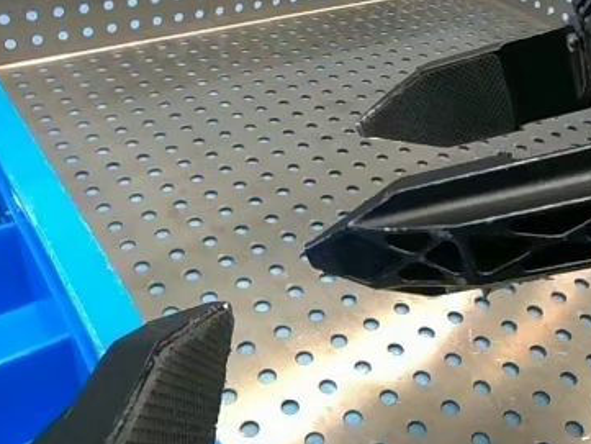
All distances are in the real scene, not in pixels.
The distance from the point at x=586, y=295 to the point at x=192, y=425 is 21.0 centimetres.
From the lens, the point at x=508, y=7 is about 50.7 centimetres away.
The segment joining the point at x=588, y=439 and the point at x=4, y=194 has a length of 20.6 centimetres.
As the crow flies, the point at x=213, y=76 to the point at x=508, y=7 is 26.4 centimetres.
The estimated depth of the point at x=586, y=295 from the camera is 25.1 centimetres.
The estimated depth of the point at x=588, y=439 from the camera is 20.0 centimetres.
